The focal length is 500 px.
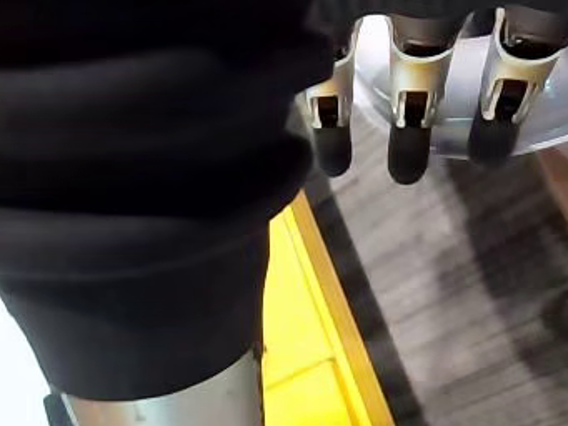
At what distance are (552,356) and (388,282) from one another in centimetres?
23.5

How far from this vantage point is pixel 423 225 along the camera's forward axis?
2.270 ft

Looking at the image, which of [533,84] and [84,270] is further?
[533,84]

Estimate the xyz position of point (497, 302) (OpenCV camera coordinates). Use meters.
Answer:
(0.270, 0.112, 0.611)

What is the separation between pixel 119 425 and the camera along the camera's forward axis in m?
0.07

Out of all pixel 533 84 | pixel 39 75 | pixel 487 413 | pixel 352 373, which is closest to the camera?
pixel 39 75

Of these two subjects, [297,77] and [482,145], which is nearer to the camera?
[297,77]

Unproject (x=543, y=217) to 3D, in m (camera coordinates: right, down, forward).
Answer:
(0.317, 0.004, 0.595)

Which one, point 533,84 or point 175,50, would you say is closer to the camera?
point 175,50

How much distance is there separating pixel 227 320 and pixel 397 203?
677mm

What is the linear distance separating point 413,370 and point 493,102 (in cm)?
58.5

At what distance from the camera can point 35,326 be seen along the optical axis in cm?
6.7

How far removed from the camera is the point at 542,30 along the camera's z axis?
0.11 metres

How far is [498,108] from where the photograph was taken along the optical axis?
0.469ft

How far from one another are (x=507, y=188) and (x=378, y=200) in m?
0.18

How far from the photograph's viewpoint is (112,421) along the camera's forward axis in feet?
0.23

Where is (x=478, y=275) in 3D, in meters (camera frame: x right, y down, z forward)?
(0.253, 0.080, 0.631)

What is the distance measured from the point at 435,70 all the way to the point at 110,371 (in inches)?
4.56

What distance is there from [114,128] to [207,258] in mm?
18

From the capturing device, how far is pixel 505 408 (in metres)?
0.58

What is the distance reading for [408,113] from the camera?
161 mm

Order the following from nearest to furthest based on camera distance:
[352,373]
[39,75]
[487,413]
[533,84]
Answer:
[39,75]
[533,84]
[352,373]
[487,413]

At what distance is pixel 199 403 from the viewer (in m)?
0.07
